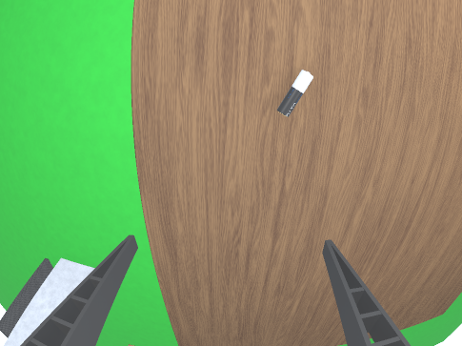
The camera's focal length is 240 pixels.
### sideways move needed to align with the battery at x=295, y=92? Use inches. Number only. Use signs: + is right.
2

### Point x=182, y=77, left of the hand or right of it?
left

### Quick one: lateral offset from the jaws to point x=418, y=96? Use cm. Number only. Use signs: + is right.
22

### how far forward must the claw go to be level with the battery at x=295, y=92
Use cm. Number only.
16

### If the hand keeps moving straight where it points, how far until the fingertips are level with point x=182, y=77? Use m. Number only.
0.17

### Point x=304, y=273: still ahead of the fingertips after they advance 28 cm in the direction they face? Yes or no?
no

